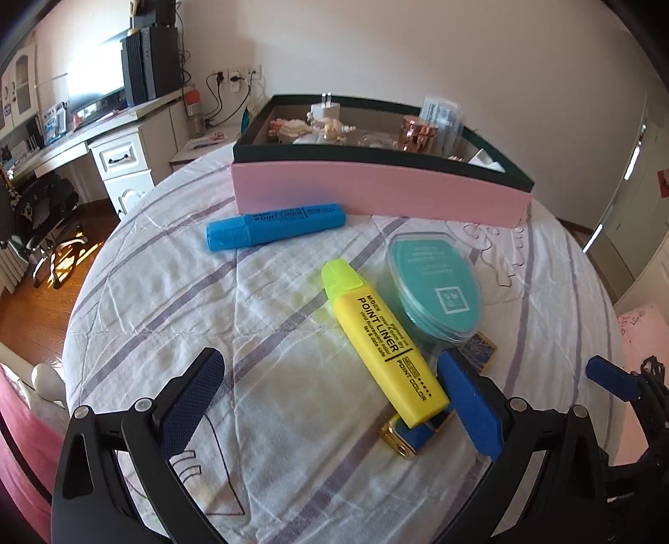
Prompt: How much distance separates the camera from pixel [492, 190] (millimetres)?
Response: 191 mm

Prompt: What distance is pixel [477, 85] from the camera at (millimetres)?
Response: 982 mm

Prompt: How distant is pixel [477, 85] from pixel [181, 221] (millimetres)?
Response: 1631 mm

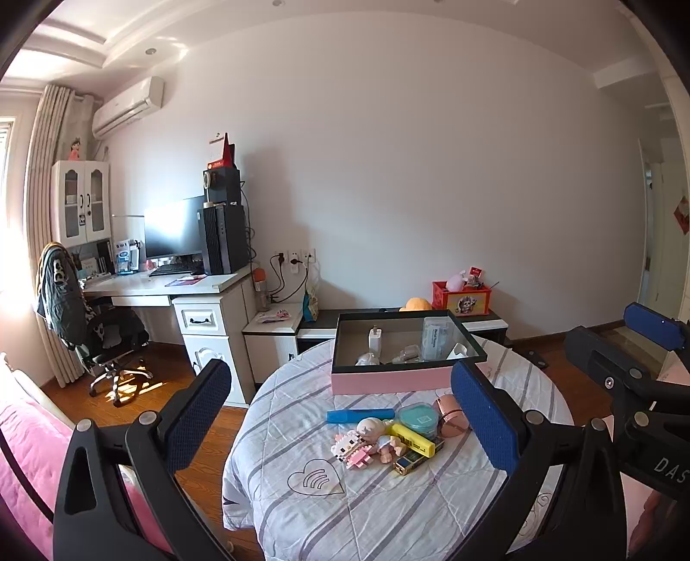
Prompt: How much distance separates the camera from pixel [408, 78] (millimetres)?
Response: 1305 mm

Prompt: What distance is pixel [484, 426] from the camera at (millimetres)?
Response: 72 mm

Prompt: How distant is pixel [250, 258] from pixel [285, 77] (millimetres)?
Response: 1249 mm

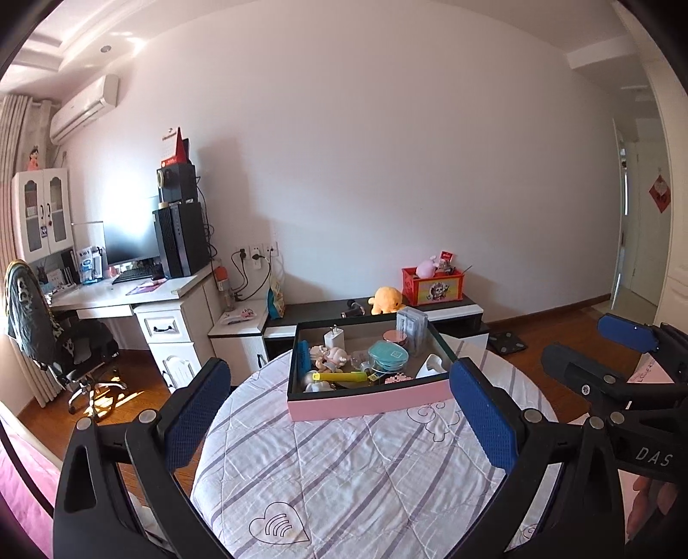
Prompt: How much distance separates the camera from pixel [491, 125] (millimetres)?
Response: 1345 mm

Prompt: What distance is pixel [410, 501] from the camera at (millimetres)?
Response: 222 mm

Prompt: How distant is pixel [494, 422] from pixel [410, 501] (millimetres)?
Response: 261 mm

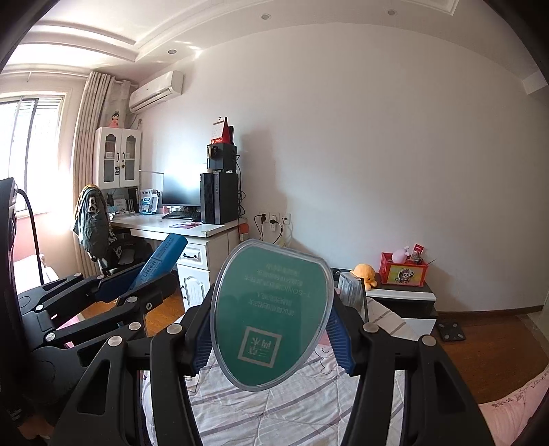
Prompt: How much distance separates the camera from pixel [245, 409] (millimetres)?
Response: 229 mm

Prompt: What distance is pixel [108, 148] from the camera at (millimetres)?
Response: 1661 mm

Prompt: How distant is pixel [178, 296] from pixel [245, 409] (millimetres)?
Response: 1808 mm

